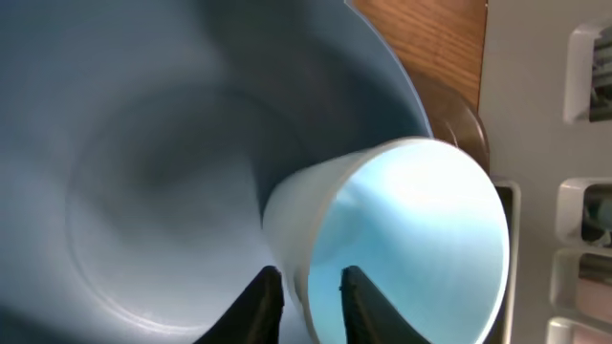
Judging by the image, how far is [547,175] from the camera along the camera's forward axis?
7.47 inches

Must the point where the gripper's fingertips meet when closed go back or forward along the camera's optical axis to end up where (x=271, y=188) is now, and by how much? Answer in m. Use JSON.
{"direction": "forward", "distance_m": 0.069}

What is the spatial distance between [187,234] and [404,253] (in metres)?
0.10

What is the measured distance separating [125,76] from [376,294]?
0.440 feet

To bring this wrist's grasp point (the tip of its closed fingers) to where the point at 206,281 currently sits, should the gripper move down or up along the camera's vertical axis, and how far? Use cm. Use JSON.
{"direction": "down", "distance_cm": 1.9}

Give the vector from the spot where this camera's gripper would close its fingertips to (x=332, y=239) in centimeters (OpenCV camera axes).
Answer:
(1.3, -0.1, 5.7)

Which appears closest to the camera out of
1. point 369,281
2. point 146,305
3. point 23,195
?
point 369,281

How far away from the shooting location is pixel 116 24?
0.397 ft

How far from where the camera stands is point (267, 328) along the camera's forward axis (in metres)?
0.07

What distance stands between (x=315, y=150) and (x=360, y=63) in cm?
5.1

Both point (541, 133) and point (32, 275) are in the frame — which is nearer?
point (32, 275)

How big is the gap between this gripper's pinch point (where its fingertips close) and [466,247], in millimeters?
60

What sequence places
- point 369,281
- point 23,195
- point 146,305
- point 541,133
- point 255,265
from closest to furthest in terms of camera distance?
point 369,281
point 23,195
point 146,305
point 255,265
point 541,133

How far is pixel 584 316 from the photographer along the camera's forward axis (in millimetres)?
169

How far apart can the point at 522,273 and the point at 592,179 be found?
0.07 m

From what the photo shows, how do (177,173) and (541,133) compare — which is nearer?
(177,173)

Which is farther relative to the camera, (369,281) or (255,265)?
(255,265)

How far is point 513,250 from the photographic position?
19.9cm

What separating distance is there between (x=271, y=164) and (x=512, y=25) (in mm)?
213

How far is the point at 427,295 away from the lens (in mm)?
115

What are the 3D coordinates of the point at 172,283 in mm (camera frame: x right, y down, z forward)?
(-63, 52, 144)

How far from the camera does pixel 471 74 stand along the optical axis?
237 millimetres

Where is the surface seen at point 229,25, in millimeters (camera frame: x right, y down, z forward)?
(-36, -67, 140)

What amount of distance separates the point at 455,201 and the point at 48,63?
0.16 meters

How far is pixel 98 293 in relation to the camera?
131 mm

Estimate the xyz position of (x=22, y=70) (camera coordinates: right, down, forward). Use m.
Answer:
(-0.101, -0.036, 0.109)

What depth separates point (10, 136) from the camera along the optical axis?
0.373ft
